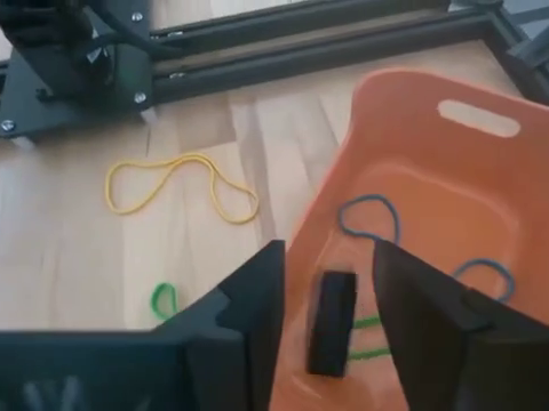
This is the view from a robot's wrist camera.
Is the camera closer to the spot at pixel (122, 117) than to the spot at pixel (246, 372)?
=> no
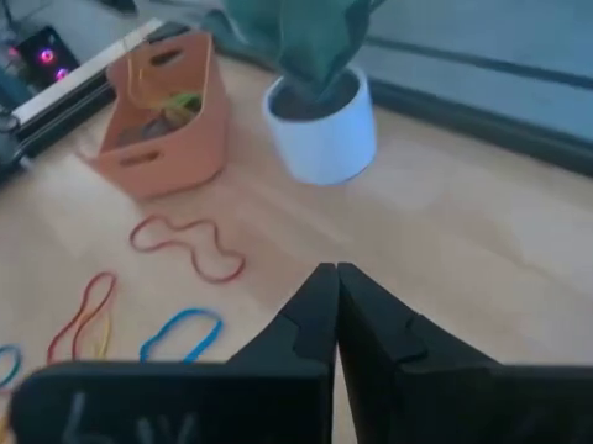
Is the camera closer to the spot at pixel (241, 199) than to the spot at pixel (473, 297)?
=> no
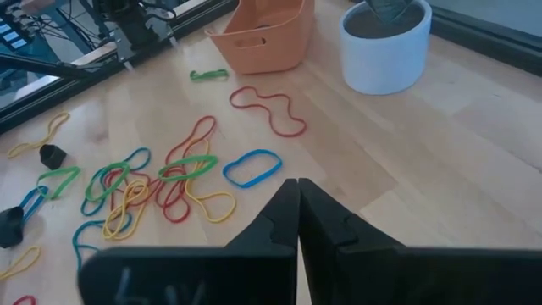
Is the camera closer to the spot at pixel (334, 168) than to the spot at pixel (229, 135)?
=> yes
